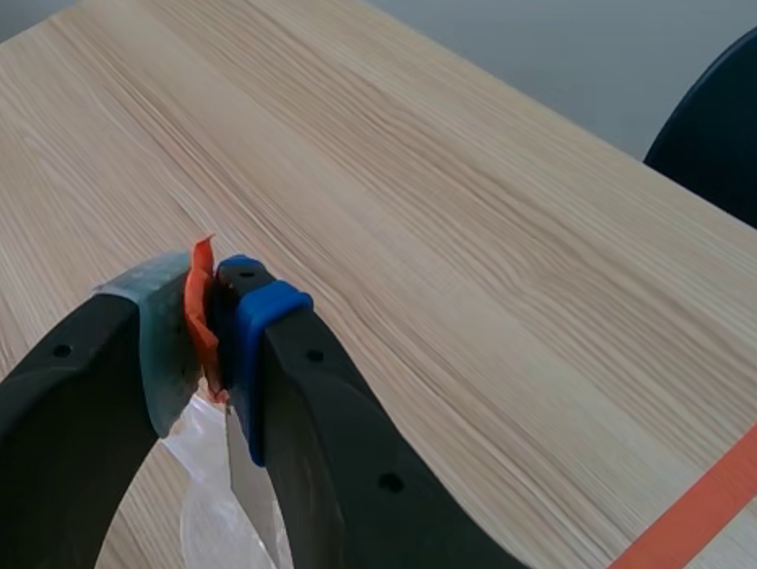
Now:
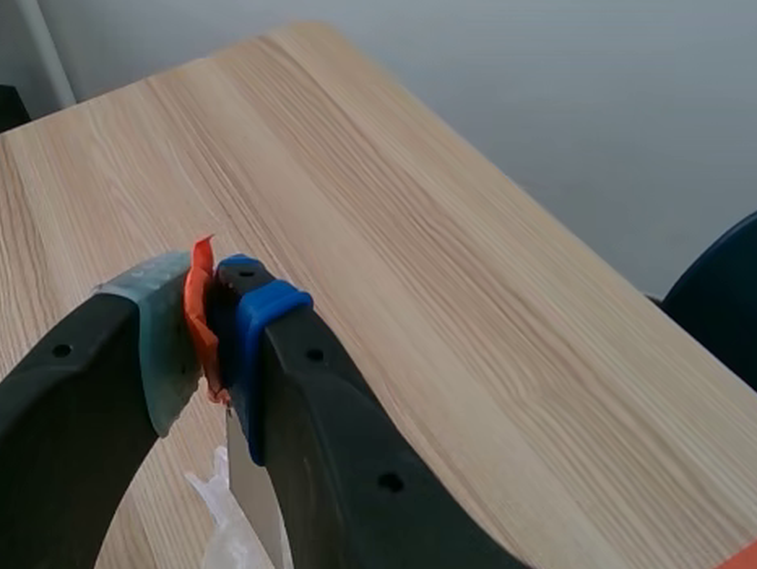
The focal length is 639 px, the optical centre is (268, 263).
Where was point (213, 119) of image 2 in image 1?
[129, 48]
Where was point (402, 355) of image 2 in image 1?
[376, 261]
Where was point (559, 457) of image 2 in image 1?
[567, 340]
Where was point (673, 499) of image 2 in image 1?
[696, 363]
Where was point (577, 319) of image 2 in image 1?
[560, 191]
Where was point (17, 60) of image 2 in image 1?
out of view
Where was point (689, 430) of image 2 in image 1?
[700, 286]
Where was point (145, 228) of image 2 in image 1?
[69, 175]
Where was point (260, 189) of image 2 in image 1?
[192, 112]
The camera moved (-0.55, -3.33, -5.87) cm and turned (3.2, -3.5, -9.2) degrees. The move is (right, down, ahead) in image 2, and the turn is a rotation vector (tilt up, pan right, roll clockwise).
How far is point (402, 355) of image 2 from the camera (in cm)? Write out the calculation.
Match in image 1: (376, 261)
Lens distortion: small
With the camera's turn undone = (376, 261) rotated by (-3.2, 3.5, 9.2) degrees = (413, 317)
Parallax in y = 317 − 355 = -38 px
Pixels from centre = 317 − 263 = 54 px
Depth = (focal length × move down − pixels from centre × move ahead) / parallax = (639 × (-3.33) − 54 × (-5.87)) / (-38) = (-2127.87 − (-316.98)) / (-38) = -1810.89 / (-38) = 47.7 cm
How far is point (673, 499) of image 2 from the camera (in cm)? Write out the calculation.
Match in image 1: (696, 363)
Lens distortion: too large to triangulate
Depth by eye ≈ 39.0 cm
